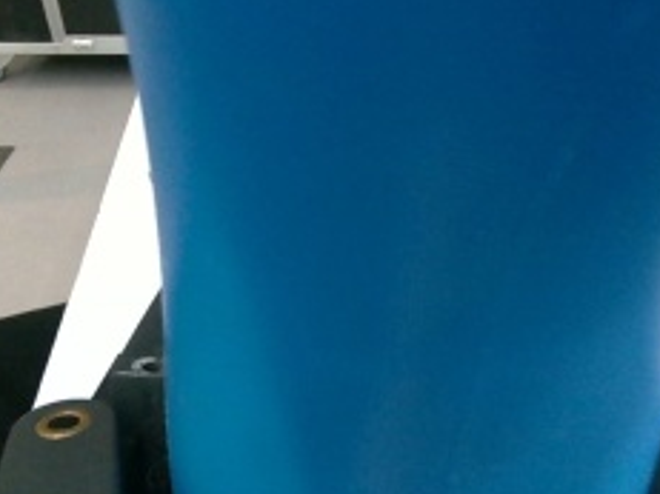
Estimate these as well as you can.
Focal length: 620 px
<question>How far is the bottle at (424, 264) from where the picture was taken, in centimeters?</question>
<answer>4.6 centimeters</answer>
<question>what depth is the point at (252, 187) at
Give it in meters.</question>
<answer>0.046 meters</answer>
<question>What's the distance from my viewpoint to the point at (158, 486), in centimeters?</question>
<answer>7.8 centimeters</answer>
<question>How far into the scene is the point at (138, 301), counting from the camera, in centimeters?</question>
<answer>25.1 centimeters</answer>
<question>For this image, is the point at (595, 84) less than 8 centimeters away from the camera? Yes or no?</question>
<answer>Yes</answer>
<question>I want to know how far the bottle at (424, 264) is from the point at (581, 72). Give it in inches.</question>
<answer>0.6 inches</answer>
